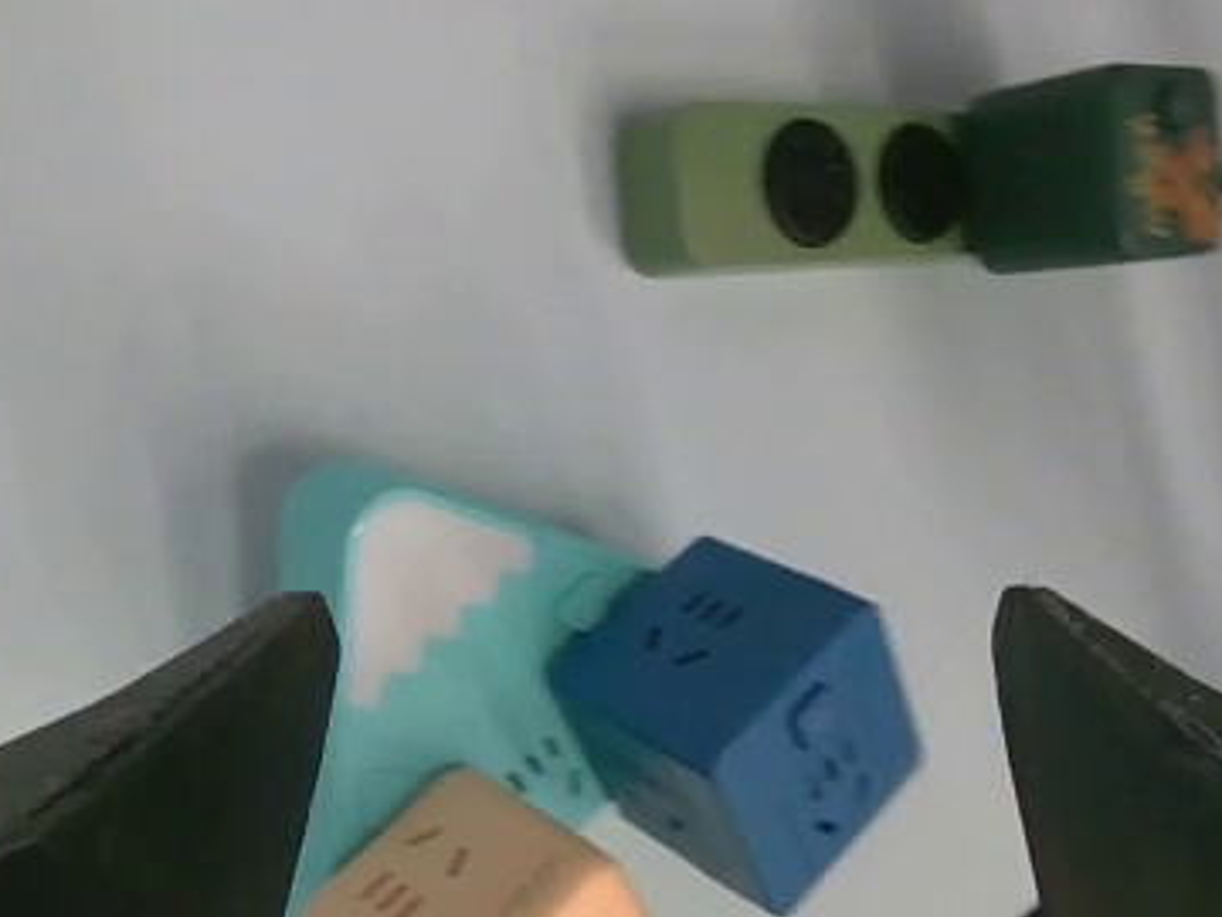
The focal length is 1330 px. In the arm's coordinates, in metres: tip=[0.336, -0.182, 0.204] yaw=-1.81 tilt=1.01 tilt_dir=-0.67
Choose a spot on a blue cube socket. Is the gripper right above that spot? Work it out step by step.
Blue cube socket: pixel (734, 701)
Spot straight below the gripper: (203, 529)
Error right in the picture: about 0.094 m
Error up in the picture: about -0.039 m
Picture right, in the arm's axes = (cos(yaw), sin(yaw)) = (cos(-1.81), sin(-1.81)) = (-0.237, -0.972)
Picture up, in the arm's axes = (-sin(yaw), cos(yaw)) = (0.972, -0.237)
Move = error right * picture right + error up * picture up = 0.094 * (-0.237, -0.972) + (-0.039) * (0.972, -0.237) = (-0.060, -0.082) m
Target = tip + move = (0.336, -0.182) + (-0.060, -0.082) = (0.276, -0.264) m
Length of the move = sqrt((-0.060)^2 + (-0.082)^2) = 0.102 m
Lined up (within 0.02 m)? 0.102 >= 0.02, so no
